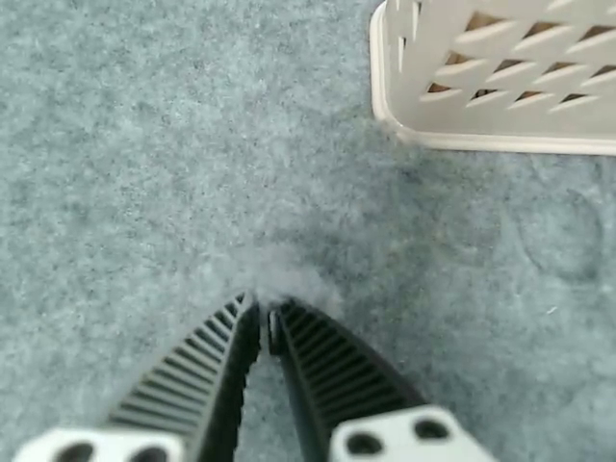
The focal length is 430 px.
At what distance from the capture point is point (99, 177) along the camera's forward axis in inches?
6.19

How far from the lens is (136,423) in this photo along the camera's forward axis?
0.076m

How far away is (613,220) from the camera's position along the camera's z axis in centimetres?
16.4

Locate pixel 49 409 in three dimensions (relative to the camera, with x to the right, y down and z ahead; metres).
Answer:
(-0.081, 0.056, 0.137)

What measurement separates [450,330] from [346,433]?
9.2 cm

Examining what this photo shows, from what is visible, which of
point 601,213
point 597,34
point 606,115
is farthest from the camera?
point 601,213

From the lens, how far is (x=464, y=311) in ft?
0.505

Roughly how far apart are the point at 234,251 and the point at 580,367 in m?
0.127

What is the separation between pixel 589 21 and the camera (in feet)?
0.331

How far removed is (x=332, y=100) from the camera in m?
0.172

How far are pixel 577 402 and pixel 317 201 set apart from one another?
0.370ft

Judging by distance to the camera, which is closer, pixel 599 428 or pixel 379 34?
pixel 599 428

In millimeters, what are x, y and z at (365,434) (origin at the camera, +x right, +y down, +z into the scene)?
(9, 33, 72)

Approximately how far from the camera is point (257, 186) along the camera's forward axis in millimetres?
161

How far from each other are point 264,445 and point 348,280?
0.198 feet

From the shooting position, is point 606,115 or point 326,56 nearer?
point 606,115

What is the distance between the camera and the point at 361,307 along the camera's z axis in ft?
0.501

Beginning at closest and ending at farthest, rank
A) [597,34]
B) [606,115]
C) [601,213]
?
[597,34] → [606,115] → [601,213]

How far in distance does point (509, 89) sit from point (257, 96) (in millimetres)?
89

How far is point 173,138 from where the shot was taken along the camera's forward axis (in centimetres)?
16.3

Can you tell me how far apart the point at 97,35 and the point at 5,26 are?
37 millimetres

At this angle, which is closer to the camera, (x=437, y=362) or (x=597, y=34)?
(x=597, y=34)

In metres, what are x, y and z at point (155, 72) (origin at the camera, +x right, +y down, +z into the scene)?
(-0.059, -0.062, 0.169)
